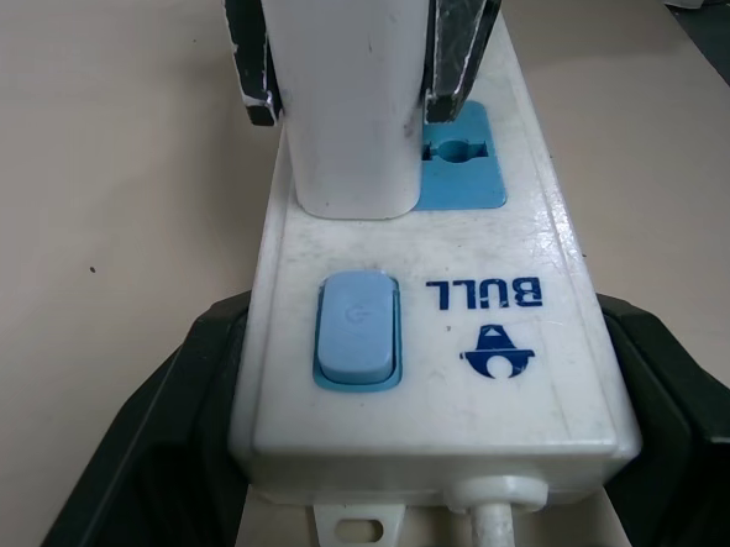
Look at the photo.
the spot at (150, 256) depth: 12.3 cm
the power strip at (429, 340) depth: 7.4 cm
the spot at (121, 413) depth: 6.4 cm
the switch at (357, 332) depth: 7.2 cm
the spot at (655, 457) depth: 6.5 cm
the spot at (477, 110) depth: 10.7 cm
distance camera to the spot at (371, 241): 8.6 cm
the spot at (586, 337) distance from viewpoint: 7.3 cm
